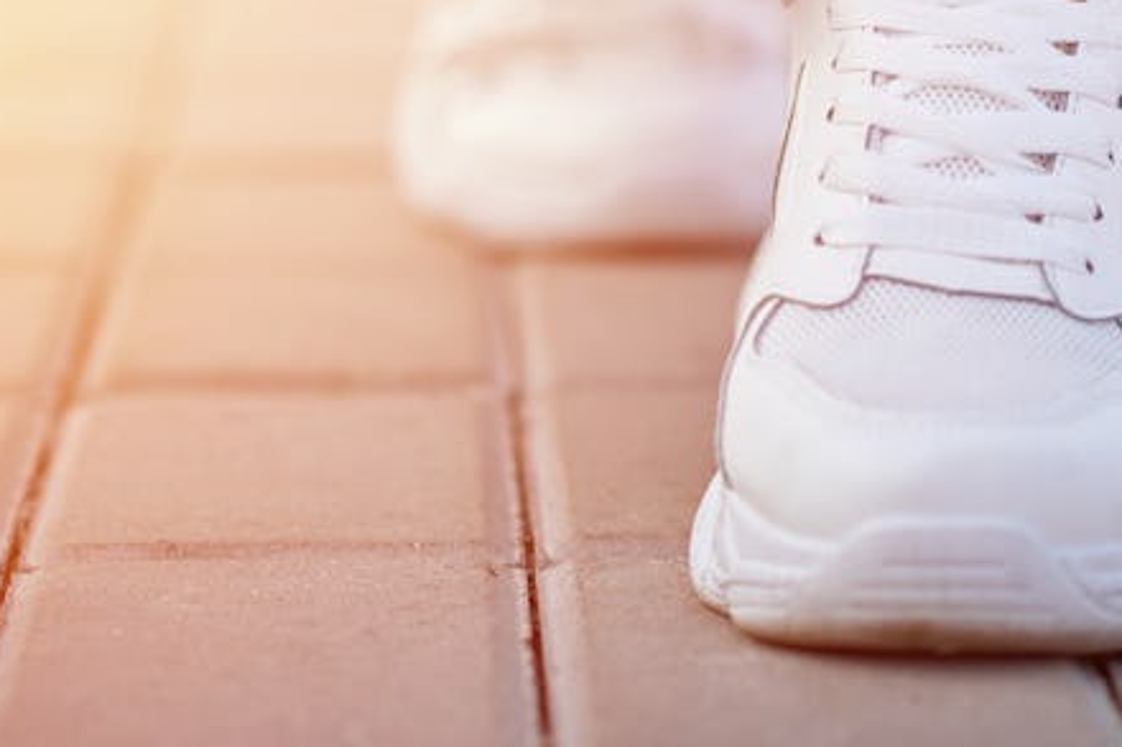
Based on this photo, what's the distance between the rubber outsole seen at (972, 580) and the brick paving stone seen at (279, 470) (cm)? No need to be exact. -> 17 centimetres
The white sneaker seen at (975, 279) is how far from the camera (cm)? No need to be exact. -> 74 centimetres
